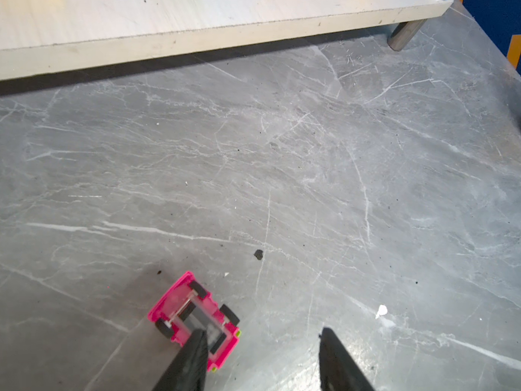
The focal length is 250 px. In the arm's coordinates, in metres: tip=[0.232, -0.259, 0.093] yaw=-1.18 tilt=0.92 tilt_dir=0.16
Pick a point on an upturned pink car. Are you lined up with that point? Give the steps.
Upturned pink car: at (194, 317)
Where the gripper would land if lowered straight down: (233, 336)
Offset right in the picture ≈ -0.022 m
Offset up in the picture ≈ 0.009 m
Picture right, in the arm's axes = (cos(yaw), sin(yaw)) = (cos(-1.18), sin(-1.18)) = (0.381, -0.925)
Picture up, in the arm's axes = (-sin(yaw), cos(yaw)) = (0.925, 0.381)
Move = offset right * picture right + offset up * picture up = -0.022 * (0.381, -0.925) + 0.009 * (0.925, 0.381) = (0.000, 0.024) m
New position = tip + move = (0.232, -0.259) + (0.000, 0.024) = (0.232, -0.235) m
Length of the move = sqrt(0.000^2 + 0.024^2) = 0.024 m
Lined up (within 0.02 m)? 0.024 >= 0.02, so no
